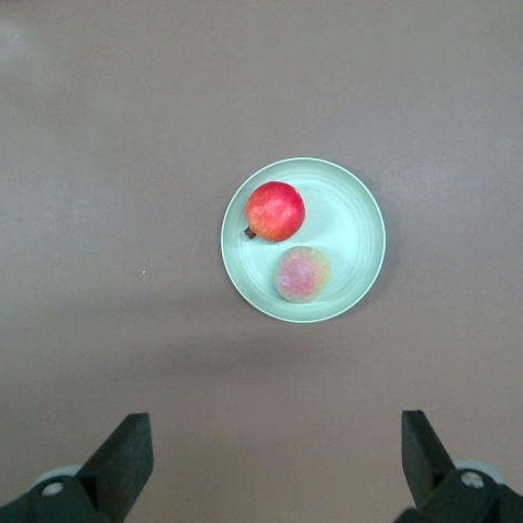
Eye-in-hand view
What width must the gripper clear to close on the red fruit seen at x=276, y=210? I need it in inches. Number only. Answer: 3.0
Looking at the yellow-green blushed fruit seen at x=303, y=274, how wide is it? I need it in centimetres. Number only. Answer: 6.5
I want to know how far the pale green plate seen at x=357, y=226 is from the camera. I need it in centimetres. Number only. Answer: 59.7
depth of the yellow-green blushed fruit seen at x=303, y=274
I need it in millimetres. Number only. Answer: 548
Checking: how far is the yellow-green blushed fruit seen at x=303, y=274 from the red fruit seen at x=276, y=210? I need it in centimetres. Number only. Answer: 8.8
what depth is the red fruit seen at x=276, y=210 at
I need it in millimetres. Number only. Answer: 537
